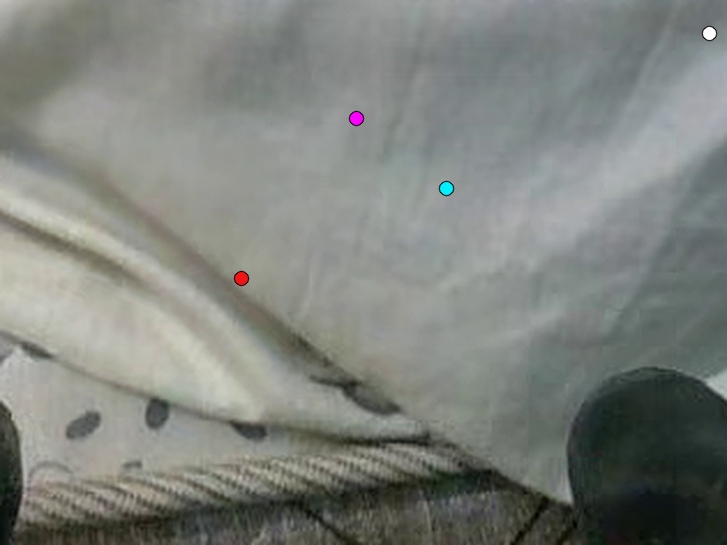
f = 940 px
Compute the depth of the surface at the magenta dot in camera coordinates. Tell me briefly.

Approximately 169 mm.

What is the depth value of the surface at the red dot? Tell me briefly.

It's about 190 mm away.

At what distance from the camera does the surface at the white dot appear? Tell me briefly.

Looks like 151 mm.

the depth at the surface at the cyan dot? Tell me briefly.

Maybe 168 mm.

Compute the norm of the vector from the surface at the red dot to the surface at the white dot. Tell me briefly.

My estimate is 92 mm.

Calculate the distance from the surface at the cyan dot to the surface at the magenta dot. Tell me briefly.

Estimated: 20 mm.

